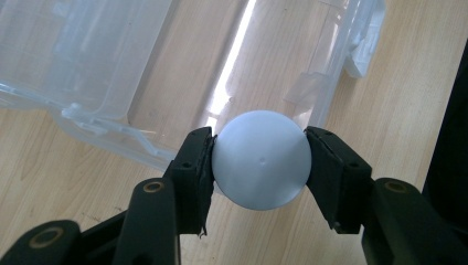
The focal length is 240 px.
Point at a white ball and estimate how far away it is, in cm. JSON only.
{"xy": [262, 156], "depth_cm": 8.8}
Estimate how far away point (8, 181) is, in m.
0.268
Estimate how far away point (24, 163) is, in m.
0.269
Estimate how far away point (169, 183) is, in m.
0.070
